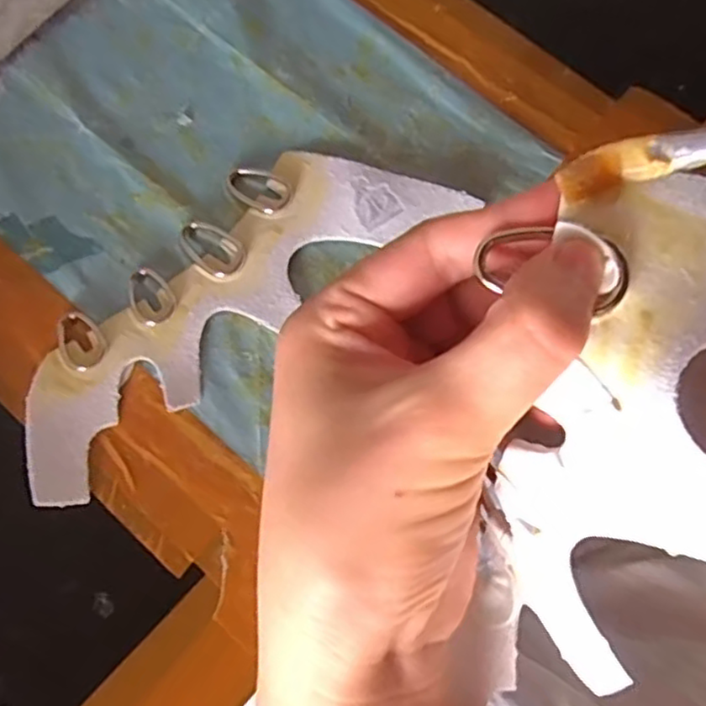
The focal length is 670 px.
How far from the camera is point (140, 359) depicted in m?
0.290

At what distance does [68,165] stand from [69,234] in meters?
0.036

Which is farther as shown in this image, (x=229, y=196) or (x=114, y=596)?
(x=229, y=196)

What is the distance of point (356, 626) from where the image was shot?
0.140 meters

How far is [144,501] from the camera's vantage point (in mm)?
275

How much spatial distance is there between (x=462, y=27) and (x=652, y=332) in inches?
9.93

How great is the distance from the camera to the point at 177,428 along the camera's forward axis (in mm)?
283

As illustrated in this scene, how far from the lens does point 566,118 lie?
325mm

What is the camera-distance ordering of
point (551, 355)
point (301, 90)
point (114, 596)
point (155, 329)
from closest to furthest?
1. point (551, 355)
2. point (114, 596)
3. point (155, 329)
4. point (301, 90)

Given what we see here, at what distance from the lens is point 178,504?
0.274 m

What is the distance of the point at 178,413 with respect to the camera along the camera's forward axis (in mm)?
284

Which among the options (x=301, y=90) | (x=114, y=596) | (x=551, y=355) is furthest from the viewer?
(x=301, y=90)

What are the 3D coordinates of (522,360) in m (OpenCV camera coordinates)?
(0.033, 0.002, 0.132)

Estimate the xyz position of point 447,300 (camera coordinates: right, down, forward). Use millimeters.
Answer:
(25, -14, 177)

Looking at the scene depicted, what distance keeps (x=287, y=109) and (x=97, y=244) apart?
0.110 meters

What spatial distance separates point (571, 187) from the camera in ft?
0.498

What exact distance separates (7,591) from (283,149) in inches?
8.81

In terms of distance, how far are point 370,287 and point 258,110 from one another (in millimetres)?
197

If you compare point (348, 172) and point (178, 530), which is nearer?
point (178, 530)

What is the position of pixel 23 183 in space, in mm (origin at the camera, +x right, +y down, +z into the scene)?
(-155, -80, 317)

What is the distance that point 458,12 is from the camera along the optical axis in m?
0.345

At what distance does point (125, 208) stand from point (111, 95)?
0.063m
